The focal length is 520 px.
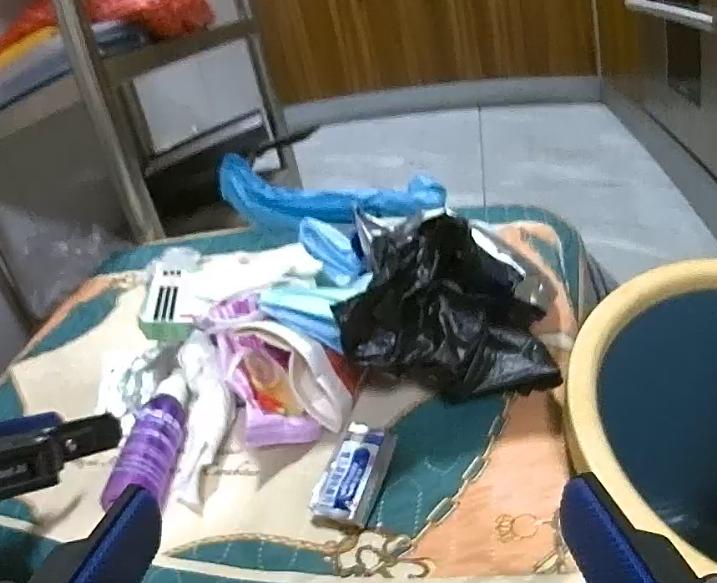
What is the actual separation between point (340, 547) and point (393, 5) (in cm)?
172.3

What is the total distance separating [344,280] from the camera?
1.271ft

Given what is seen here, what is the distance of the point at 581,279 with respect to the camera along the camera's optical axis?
397 millimetres

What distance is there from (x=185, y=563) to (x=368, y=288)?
169 mm

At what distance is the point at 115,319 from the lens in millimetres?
465

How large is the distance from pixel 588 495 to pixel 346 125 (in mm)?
1793

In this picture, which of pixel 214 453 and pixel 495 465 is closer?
pixel 495 465

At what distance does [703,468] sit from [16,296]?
981mm

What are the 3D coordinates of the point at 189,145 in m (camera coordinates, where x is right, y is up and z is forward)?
(-0.379, 0.335, 1.088)

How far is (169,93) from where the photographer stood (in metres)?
1.24

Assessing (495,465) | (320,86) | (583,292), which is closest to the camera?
(495,465)

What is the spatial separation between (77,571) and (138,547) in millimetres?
23

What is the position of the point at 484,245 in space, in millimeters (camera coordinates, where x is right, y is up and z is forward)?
(66, 25, 266)

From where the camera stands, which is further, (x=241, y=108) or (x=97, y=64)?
(x=241, y=108)

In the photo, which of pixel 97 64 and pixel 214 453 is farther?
pixel 97 64

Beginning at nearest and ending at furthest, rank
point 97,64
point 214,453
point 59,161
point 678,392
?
1. point 214,453
2. point 678,392
3. point 97,64
4. point 59,161

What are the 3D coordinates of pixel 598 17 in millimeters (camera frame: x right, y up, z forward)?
(780, 926, 1392)

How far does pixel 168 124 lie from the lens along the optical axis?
48.53 inches

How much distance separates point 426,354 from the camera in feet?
0.82

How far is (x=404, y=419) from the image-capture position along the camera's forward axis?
28.7 cm

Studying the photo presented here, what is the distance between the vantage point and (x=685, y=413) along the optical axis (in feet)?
1.06

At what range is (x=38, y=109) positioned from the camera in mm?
527

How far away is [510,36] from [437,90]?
1.062ft
